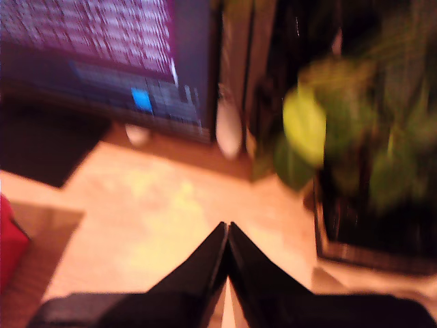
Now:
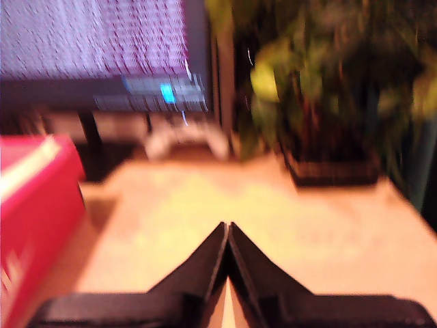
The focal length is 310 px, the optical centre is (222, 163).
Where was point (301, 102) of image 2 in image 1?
[362, 161]
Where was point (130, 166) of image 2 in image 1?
[104, 153]
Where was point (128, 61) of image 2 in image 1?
[72, 33]
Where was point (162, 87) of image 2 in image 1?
[134, 89]
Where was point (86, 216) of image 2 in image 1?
[28, 253]
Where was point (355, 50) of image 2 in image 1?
out of view
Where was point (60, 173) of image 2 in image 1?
out of view
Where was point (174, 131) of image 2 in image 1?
hidden
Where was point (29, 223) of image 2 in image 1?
out of view
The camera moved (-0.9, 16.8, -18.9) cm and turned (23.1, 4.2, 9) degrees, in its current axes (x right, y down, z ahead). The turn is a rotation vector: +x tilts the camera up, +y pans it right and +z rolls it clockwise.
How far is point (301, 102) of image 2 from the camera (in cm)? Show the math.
In image 1: (362, 161)
Lens distortion: small
Without the rotation = (362, 161) rotated by (-23.1, -4.2, -9) degrees = (352, 268)
Shift in y = 268 − 102 = 166 px
Pixels from centre = 268 − 163 = 105 px
Depth = (focal length × move down − pixels from centre × move ahead) / shift = (310 × 16.8 − 105 × (-18.9)) / 166 = (5208 − (-1984.5)) / 166 = 7192.5 / 166 = 43.3 cm
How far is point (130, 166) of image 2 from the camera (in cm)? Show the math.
In image 1: (104, 153)
Lens distortion: small
Without the rotation = (104, 153) rotated by (-23.1, -4.2, -9) degrees = (76, 309)
Shift in y = 309 − 166 = 143 px
Pixels from centre = 309 − 163 = 146 px
Depth = (focal length × move down − pixels from centre × move ahead) / shift = (310 × 16.8 − 146 × (-18.9)) / 143 = (5208 − (-2759.4)) / 143 = 7967.4 / 143 = 55.7 cm
